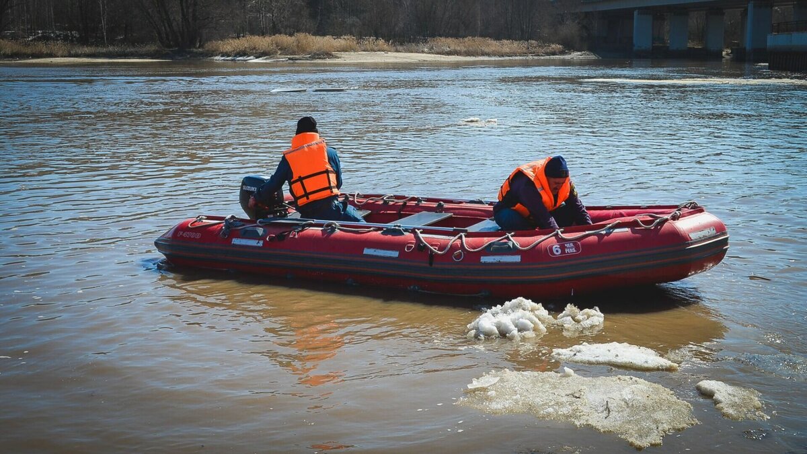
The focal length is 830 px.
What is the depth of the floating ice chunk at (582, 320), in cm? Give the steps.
Edges: (555, 319), (604, 322)
Actual span ≈ 35.6 cm
Span in pixels = √((604 - 555)² + (322 - 319)²) = 49 px
Distance from the camera = focal length · actual span / span in pixels = 830 · 35.6 / 49 = 603.0 cm
